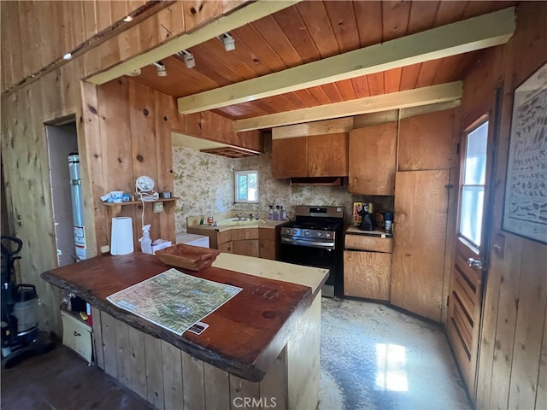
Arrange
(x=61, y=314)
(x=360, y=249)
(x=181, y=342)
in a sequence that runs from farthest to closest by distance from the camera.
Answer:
(x=360, y=249) > (x=61, y=314) > (x=181, y=342)

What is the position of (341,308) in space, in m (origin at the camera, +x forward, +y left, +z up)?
(2.59, -0.81, -1.23)

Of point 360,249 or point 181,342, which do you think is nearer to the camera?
point 181,342

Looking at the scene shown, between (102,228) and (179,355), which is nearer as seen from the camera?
(179,355)

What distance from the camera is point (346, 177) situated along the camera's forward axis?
3.17 metres

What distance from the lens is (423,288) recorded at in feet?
7.58

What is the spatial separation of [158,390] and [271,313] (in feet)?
3.86

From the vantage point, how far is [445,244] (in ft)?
7.06

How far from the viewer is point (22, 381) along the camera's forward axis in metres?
1.66

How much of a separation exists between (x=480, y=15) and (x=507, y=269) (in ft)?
4.38

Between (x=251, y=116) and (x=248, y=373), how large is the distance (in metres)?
2.73

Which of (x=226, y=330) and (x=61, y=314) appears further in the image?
(x=61, y=314)

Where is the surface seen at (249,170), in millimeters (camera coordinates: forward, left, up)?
(4039, 449, 639)

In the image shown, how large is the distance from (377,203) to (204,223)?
2.64 metres

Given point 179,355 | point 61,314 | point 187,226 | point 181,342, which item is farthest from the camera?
point 187,226

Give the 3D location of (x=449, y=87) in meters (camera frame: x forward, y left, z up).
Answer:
(1.96, -1.57, 1.05)

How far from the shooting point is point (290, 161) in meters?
3.22

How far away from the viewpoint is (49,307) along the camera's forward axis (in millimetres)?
2111

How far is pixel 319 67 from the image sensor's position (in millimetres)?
1527

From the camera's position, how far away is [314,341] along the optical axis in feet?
4.32

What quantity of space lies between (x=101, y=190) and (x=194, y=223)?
190 centimetres

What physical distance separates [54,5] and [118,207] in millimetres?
1413

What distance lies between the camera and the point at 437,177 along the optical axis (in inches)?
85.3
